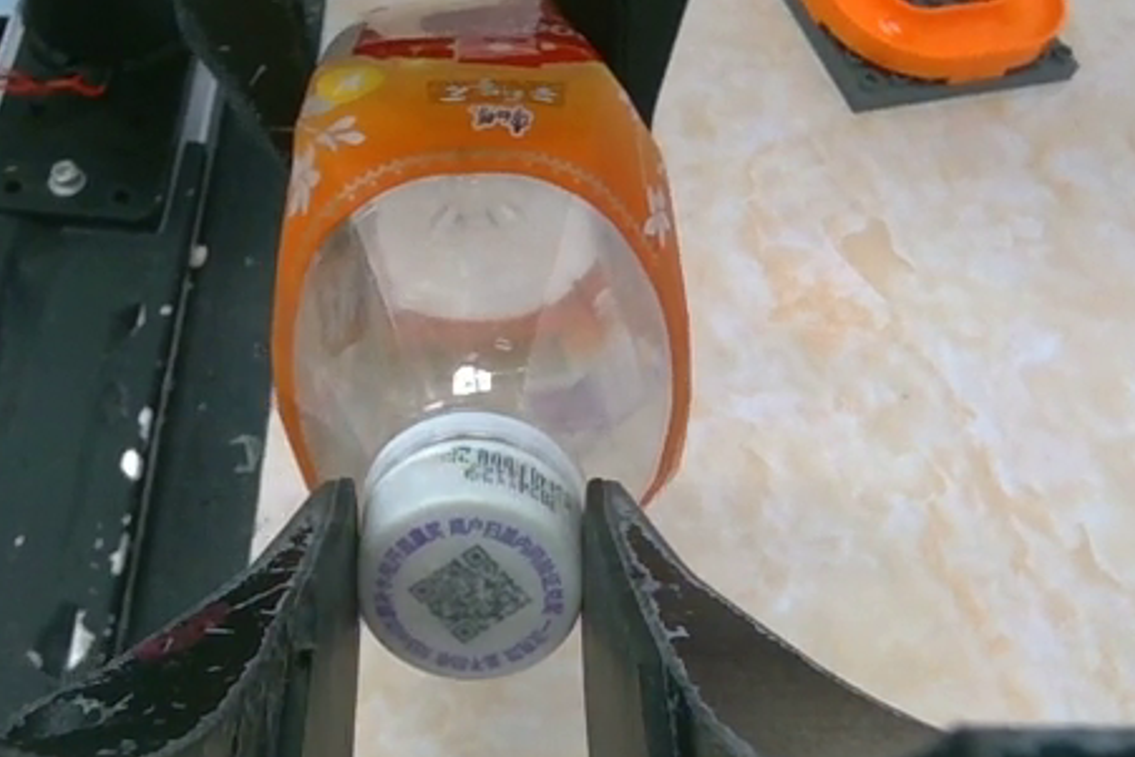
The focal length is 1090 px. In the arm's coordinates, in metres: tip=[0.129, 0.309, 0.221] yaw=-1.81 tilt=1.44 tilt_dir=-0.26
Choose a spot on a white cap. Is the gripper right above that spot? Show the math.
White cap: pixel (471, 577)
Where the gripper would land: (477, 514)
Offset right in the picture ~ -0.002 m
Offset up in the picture ~ -0.012 m
Picture right, in the arm's axes = (cos(yaw), sin(yaw)) = (cos(-1.81), sin(-1.81)) = (-0.237, -0.972)
Picture up, in the arm's axes = (-sin(yaw), cos(yaw)) = (0.972, -0.237)
Move = offset right * picture right + offset up * picture up = -0.002 * (-0.237, -0.972) + (-0.012) * (0.972, -0.237) = (-0.011, 0.005) m
Goal = tip + move = (0.129, 0.309) + (-0.011, 0.005) = (0.118, 0.314) m
Length of the move = sqrt((-0.011)**2 + 0.005**2) = 0.012 m
Lined up (within 0.02 m)? 0.012 < 0.02, so yes
